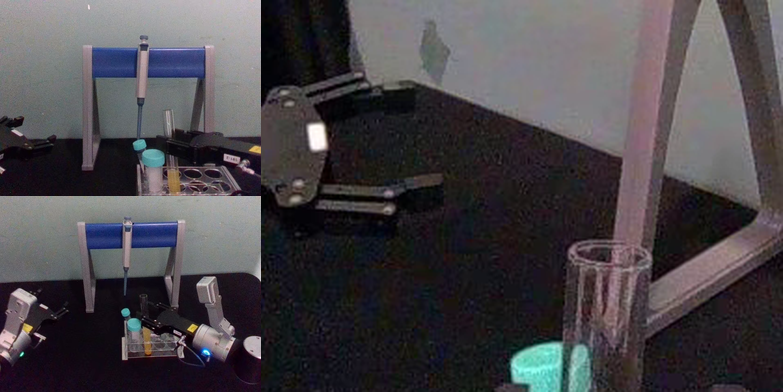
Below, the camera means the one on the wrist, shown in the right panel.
Could you estimate how far the test tube at pixel (x=605, y=347) is from the camera? Roughly is fine. -> approx. 16 centimeters
Could you estimate how far point (x=535, y=327) is from the camera? Roughly is fine. -> approx. 44 centimeters
Could you estimate how far point (x=606, y=133) is from the camera? Roughly is fine. -> approx. 65 centimeters
Could you estimate how far point (x=427, y=172) is from the camera? Roughly is fine. -> approx. 66 centimeters
Could you estimate how far point (x=648, y=36) is from the camera? Roughly is fine. -> approx. 36 centimeters
Could you estimate how far point (x=713, y=30) is from the camera? Roughly is fine. -> approx. 51 centimeters
From the camera, how far is point (x=444, y=305)? Roughly is fine. -> approx. 47 centimeters
Guess how far point (x=427, y=33) is from the lens. Roughly is fine. -> approx. 85 centimeters
